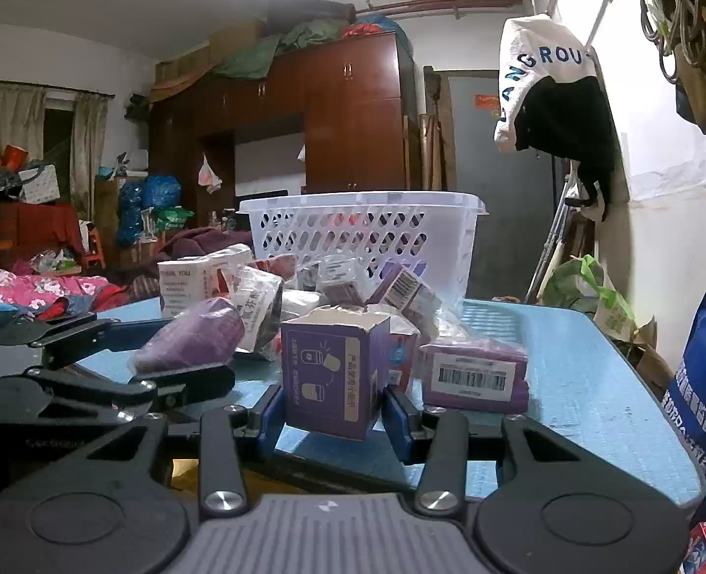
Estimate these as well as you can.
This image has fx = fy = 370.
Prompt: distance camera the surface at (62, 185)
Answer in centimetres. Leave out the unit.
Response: 280.1

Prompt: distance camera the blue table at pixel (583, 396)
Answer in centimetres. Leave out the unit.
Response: 20.0

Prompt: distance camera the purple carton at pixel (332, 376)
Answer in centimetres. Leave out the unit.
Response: 12.4

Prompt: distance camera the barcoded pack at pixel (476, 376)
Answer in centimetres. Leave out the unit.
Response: 18.8

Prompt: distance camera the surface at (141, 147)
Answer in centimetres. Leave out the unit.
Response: 352.9

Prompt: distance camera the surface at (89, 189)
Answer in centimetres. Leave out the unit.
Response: 308.0

